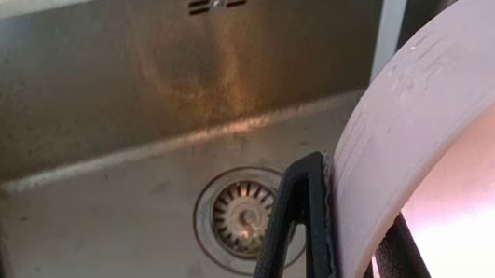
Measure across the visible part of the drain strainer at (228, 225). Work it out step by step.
Real size ≈ 9.7 cm
Endpoints: (218, 263), (245, 168)
Size in pixels = √((245 - 218)² + (263 - 168)²) = 99 px
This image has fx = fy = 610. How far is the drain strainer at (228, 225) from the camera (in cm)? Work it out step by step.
Distance from the camera = focal length × real size / size in pixels = 610 × 9.7 / 99 = 59.8 cm
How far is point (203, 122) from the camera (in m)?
0.579
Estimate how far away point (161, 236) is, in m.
0.572
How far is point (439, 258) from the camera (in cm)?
16.9
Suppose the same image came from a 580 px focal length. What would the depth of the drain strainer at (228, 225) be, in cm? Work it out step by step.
Distance from the camera = focal length × real size / size in pixels = 580 × 9.7 / 99 = 56.8 cm
